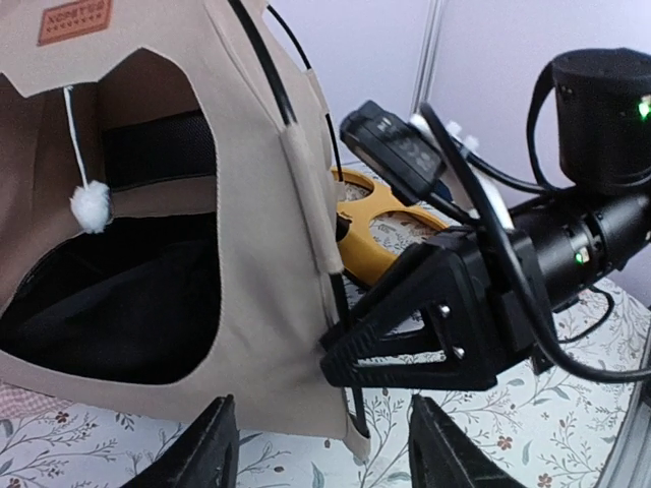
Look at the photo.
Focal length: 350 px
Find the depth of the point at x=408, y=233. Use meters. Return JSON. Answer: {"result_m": 0.568}
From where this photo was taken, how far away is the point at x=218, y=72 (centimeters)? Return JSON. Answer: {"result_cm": 15.4}
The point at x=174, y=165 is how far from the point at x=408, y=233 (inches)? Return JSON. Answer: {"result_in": 15.7}
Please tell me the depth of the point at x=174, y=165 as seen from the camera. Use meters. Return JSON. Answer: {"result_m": 0.513}
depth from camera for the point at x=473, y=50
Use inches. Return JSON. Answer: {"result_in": 26.8}
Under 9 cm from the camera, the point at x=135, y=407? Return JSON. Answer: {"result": false}
